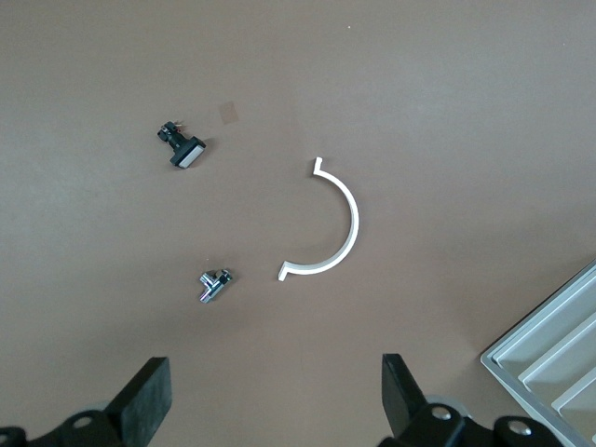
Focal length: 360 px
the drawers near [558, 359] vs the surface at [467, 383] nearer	drawers near [558, 359]
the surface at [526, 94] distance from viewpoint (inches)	21.4
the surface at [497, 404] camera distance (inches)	24.2
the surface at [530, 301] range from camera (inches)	23.2
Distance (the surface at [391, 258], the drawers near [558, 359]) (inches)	10.7
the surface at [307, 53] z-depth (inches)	20.7
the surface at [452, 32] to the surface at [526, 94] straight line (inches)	5.9
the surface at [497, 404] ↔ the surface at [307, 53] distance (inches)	25.8
